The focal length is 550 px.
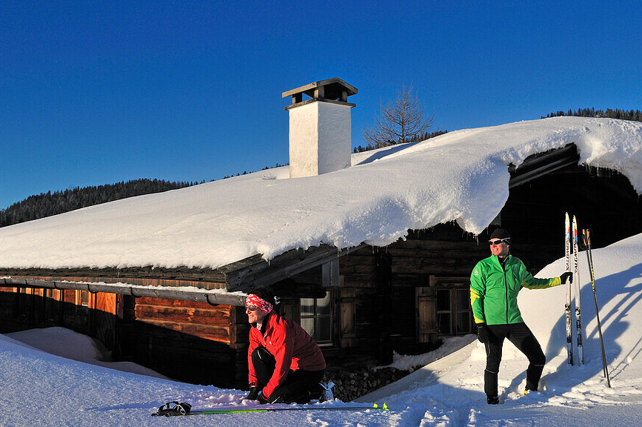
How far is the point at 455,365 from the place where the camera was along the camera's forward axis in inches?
316

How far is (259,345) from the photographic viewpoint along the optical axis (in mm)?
5088

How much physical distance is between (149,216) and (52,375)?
623 cm

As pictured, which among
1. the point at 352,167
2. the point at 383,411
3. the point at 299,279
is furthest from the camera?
the point at 352,167

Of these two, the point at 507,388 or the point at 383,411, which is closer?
the point at 383,411

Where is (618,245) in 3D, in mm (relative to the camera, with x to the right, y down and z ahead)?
(4786, 504, 8906)

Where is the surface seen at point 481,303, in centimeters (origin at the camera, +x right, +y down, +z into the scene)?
(164, 91, 566)

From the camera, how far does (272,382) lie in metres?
4.69

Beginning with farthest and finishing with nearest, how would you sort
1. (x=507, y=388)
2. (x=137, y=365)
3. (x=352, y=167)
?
(x=352, y=167) → (x=137, y=365) → (x=507, y=388)

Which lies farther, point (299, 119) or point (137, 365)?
point (299, 119)

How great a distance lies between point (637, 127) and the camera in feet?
31.6

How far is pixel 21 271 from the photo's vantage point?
35.6ft

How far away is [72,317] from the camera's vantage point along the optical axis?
11.2m

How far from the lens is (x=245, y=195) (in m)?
10.1

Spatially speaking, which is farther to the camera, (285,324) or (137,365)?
(137,365)

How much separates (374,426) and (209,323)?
448 cm

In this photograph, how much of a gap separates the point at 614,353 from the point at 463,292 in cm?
440

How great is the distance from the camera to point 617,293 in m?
7.20

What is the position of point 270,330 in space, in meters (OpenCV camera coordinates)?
(-0.44, 1.02, 4.91)

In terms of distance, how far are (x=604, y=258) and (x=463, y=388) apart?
340 cm

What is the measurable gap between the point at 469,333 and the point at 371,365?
2371mm

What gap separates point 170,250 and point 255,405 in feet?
11.3

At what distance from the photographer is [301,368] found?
16.6 feet
